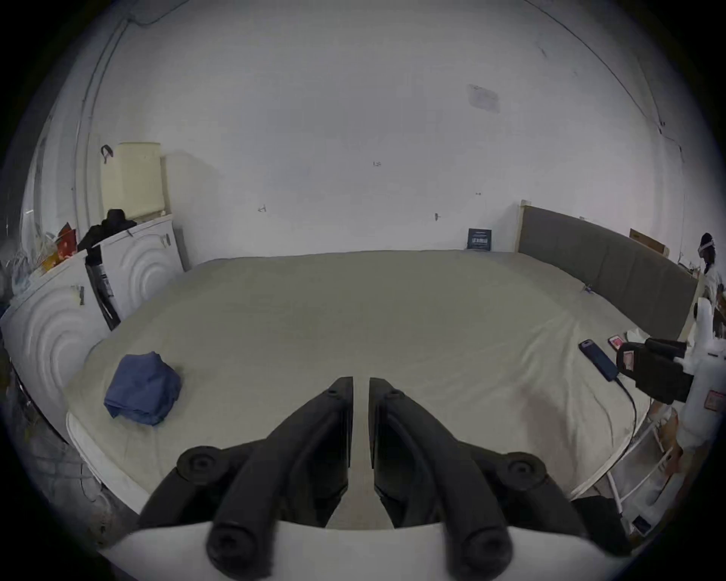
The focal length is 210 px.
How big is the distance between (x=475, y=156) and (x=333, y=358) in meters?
1.090

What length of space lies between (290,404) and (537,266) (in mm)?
1072

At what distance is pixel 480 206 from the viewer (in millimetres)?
952

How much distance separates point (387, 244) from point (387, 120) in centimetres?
59.9

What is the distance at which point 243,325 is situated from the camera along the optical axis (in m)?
0.473

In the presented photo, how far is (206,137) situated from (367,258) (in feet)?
3.536

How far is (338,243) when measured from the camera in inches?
40.64

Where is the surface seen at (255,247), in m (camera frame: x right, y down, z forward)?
(-0.589, -0.241, 1.068)

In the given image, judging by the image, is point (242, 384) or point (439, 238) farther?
point (439, 238)

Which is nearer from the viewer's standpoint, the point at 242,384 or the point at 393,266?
the point at 242,384

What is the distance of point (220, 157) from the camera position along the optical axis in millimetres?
805

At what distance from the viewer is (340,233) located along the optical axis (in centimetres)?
101.0

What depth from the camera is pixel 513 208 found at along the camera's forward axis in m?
0.956

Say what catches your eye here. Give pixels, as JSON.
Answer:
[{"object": "cream panel", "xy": [131, 180]}]

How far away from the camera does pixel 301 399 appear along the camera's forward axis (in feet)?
1.004

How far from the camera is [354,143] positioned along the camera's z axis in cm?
81.2

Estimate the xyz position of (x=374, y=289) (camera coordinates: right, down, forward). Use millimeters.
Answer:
(31, -5, 624)

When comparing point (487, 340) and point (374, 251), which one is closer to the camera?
point (487, 340)
